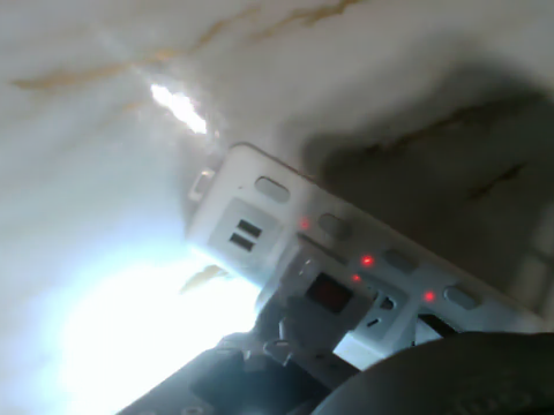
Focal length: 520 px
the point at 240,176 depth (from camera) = 0.290 m
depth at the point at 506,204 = 0.336 m
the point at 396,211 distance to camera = 0.331 m
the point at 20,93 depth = 0.302 m
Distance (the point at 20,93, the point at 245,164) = 0.138 m
